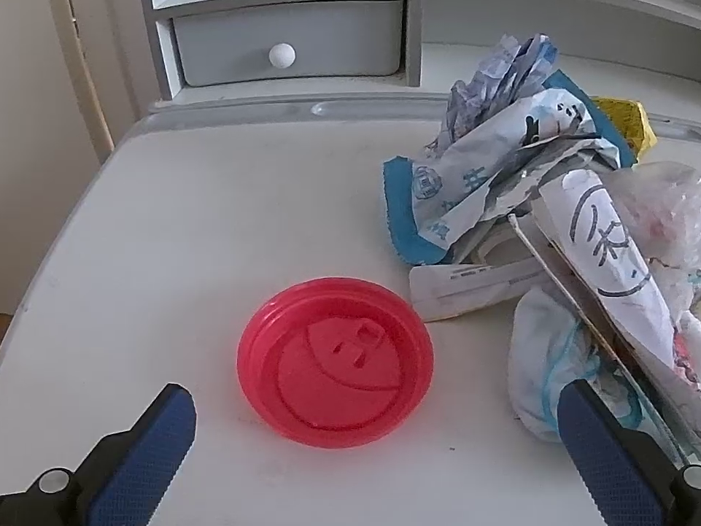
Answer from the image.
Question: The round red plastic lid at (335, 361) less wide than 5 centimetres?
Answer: No

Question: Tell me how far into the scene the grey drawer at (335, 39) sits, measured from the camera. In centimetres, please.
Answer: 39.5 centimetres

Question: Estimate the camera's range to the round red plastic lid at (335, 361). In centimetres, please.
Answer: 20.7 centimetres

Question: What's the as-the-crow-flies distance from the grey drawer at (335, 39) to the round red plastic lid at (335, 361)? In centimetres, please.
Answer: 32.3 centimetres

